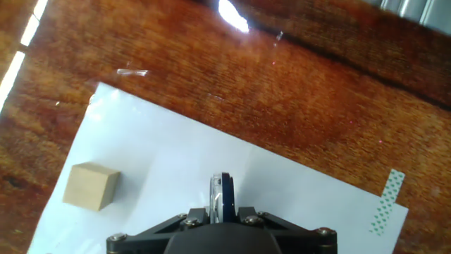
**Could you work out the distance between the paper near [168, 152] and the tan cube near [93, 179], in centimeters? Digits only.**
6.4

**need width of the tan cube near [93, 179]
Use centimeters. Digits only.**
3.7

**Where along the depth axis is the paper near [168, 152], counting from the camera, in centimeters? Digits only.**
28.4

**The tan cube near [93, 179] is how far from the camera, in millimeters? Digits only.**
253

